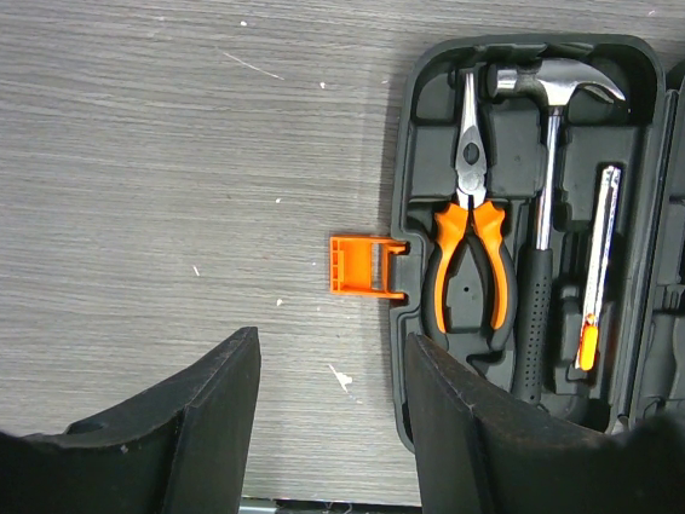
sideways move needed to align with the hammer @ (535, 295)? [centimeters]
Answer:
That's 12.2 cm to the right.
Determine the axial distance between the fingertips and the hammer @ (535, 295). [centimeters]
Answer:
The hammer @ (535, 295): 9.7 cm.
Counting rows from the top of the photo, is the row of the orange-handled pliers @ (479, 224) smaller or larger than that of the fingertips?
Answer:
The row number is smaller for the orange-handled pliers @ (479, 224).
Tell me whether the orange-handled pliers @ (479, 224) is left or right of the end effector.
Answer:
That's right.
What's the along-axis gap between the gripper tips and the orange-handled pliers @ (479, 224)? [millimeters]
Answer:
The orange-handled pliers @ (479, 224): 120 mm.
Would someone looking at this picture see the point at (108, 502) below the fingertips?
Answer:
Yes.
